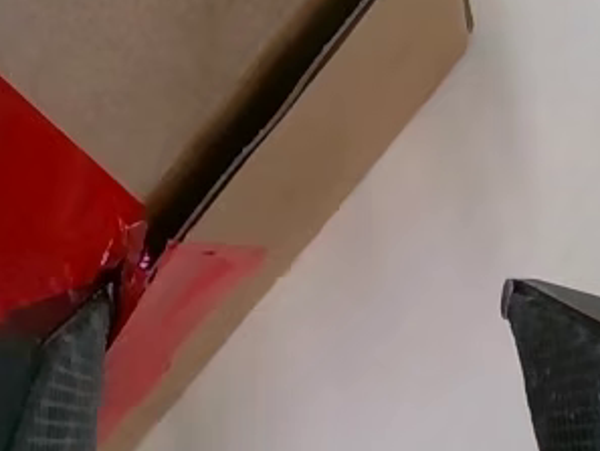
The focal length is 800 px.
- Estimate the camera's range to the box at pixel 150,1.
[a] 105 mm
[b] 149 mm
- [a] 105 mm
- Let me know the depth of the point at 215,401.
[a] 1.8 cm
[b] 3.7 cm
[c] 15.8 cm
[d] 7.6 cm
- [c] 15.8 cm
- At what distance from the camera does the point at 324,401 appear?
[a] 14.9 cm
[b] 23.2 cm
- [a] 14.9 cm
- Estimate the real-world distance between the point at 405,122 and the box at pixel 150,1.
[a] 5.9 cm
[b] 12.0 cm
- [a] 5.9 cm
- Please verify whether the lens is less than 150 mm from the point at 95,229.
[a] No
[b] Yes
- [b] Yes
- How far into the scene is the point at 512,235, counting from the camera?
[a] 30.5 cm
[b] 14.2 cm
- [b] 14.2 cm
